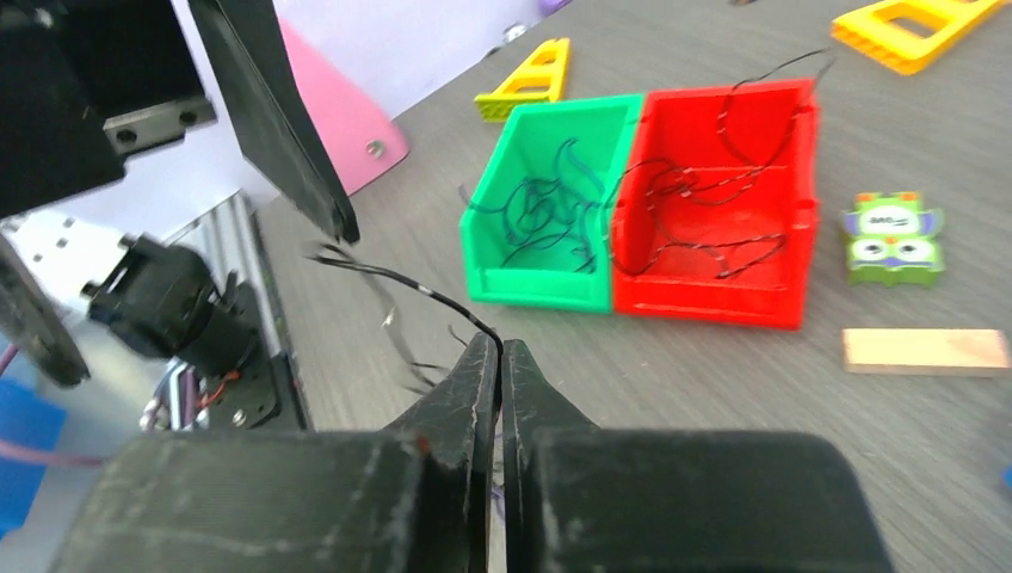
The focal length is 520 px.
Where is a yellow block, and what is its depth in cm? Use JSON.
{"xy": [532, 86], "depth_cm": 62.6}
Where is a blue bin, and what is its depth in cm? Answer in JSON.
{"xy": [32, 418], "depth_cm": 54.0}
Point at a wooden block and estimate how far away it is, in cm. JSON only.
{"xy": [883, 351], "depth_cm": 30.7}
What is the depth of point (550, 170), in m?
0.49
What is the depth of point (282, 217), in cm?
66.3
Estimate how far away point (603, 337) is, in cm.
39.6
